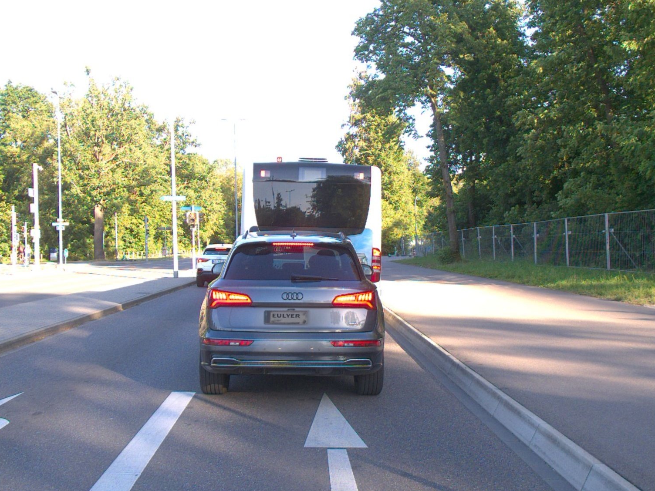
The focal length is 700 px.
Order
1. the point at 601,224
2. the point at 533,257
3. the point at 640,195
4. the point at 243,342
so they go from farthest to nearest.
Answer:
the point at 533,257 > the point at 601,224 > the point at 640,195 > the point at 243,342

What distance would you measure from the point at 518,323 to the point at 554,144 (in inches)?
969

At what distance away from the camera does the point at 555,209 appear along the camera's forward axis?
33.2 m

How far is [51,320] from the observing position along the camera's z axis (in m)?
13.2

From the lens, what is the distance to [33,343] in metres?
10.7

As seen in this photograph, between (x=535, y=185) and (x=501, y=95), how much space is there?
6.48 m

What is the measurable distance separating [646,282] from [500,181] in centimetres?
2175

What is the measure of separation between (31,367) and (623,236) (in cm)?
2172

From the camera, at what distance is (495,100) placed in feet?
128

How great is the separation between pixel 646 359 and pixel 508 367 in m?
1.60

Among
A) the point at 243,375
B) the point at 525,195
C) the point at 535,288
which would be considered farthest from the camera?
the point at 525,195

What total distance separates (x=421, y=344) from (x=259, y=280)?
4691 mm

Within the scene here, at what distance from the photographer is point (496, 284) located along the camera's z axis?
865 inches

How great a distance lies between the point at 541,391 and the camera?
6581 millimetres

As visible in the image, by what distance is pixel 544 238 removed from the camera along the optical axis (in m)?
33.3

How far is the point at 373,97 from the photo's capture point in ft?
128

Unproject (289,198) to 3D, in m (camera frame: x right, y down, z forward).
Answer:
(-0.67, -0.79, 12.34)

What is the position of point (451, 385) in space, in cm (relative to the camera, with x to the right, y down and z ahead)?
(138, 148, 784)

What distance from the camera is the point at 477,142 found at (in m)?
41.4

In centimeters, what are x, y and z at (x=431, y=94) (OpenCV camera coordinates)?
(576, -799, 3905)

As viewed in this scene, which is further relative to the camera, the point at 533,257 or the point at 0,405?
the point at 533,257

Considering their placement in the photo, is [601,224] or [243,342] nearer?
[243,342]

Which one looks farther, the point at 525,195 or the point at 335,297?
the point at 525,195
